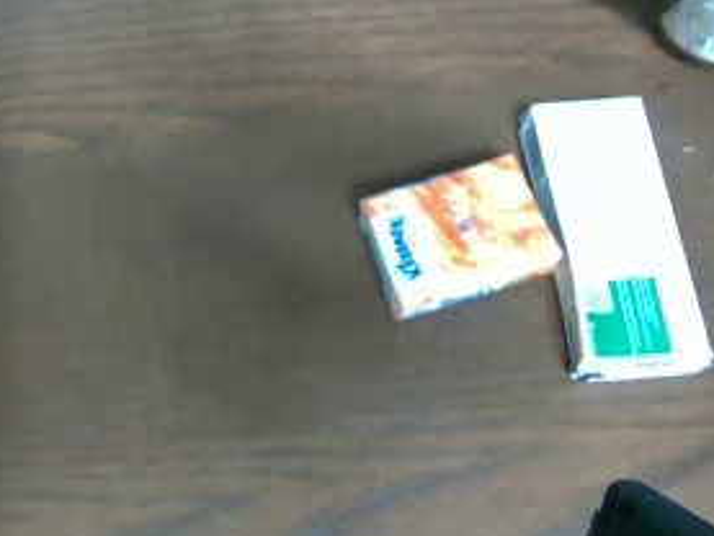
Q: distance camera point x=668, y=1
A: 15.3 inches.
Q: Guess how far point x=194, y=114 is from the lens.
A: 16.8 inches.
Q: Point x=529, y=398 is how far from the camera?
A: 14.9 inches.
